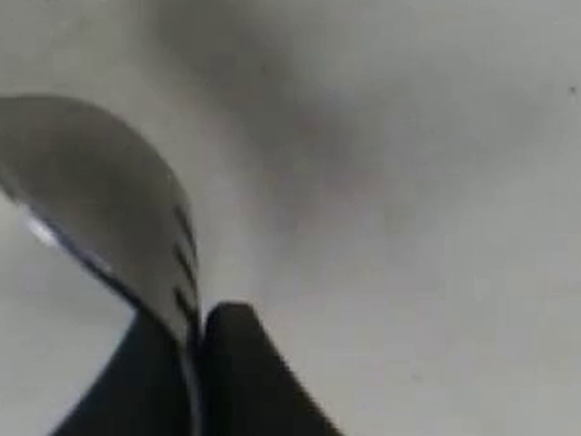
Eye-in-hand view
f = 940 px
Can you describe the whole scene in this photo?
A shiny, curved grey object that looks like a metal utensil, with a few dark slits along one side, is on the left, with dark gripper fingers at the bottom of the view. Behind it is a plain pale grey surface with soft shadows and a few tiny dark specks. The picture is rather blurry.
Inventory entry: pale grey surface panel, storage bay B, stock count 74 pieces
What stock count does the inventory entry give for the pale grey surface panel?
The stock count is 74 pieces.
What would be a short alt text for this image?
Curved metallic object near dark gripper fingers
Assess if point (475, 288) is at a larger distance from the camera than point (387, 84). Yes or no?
yes
